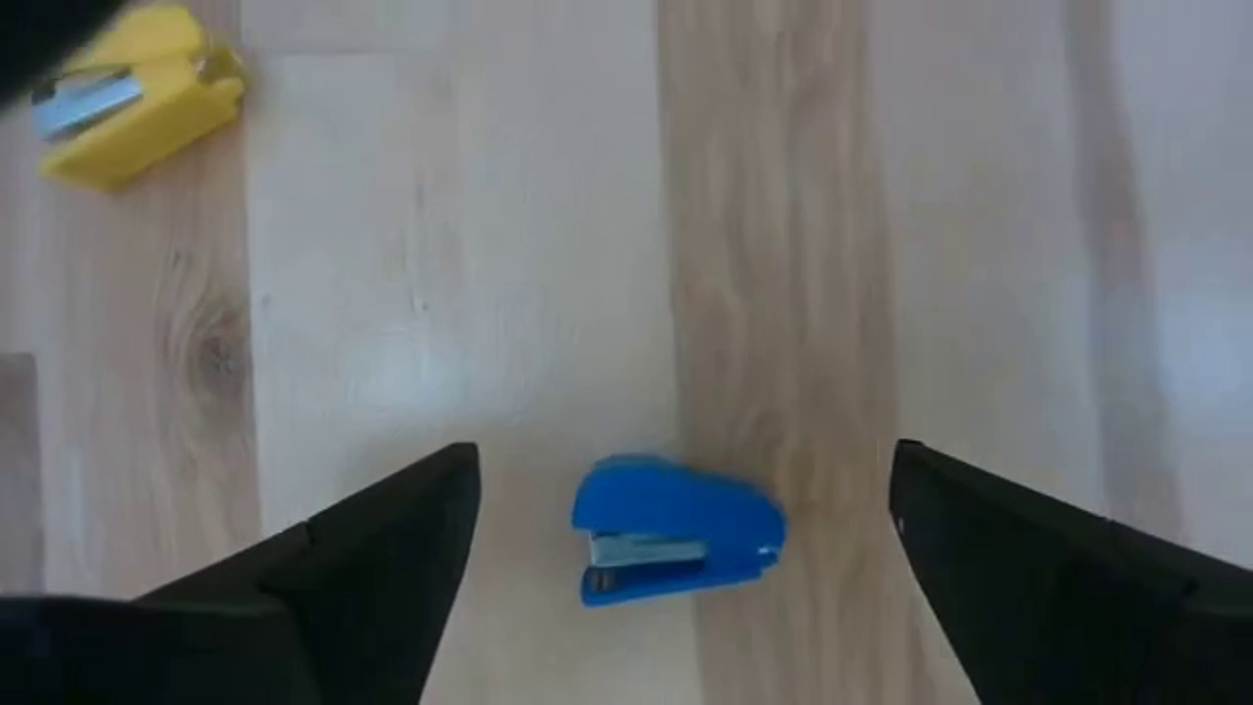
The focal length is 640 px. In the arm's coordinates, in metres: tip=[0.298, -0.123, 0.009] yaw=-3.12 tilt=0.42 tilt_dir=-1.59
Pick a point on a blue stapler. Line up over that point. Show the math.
Blue stapler: at (686, 527)
Spot straight below the gripper: (683, 463)
Error right in the image ~ 0.000 m
Error up in the image ~ -0.011 m
Image right, in the arm's axes = (cos(yaw), sin(yaw)) = (cos(-3.12), sin(-3.12)) = (-1.000, -0.022)
Image up, in the arm's axes = (-sin(yaw), cos(yaw)) = (0.022, -1.000)
Move = error right * image right + error up * image up = 0.000 * (-1.000, -0.022) + (-0.011) * (0.022, -1.000) = (0.000, 0.011) m
New position = tip + move = (0.298, -0.123) + (0.000, 0.011) = (0.298, -0.112) m
Distance to move = sqrt(0.000**2 + 0.011**2) = 0.011 m
Lined up to begin with (within 0.02 m)? 0.011 < 0.02, so yes
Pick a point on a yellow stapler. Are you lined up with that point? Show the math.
Yellow stapler: at (145, 89)
Spot straight below the gripper: (683, 463)
Error right in the image ~ -0.100 m
Error up in the image ~ 0.070 m
Image right, in the arm's axes = (cos(yaw), sin(yaw)) = (cos(-3.12), sin(-3.12)) = (-1.000, -0.022)
Image up, in the arm's axes = (-sin(yaw), cos(yaw)) = (0.022, -1.000)
Move = error right * image right + error up * image up = -0.100 * (-1.000, -0.022) + 0.070 * (0.022, -1.000) = (0.102, -0.068) m
New position = tip + move = (0.298, -0.123) + (0.102, -0.068) = (0.400, -0.191) m
Distance to move = sqrt(0.102**2 + (-0.068)**2) = 0.123 m
Lined up (within 0.02 m)? 0.123 >= 0.02, so no
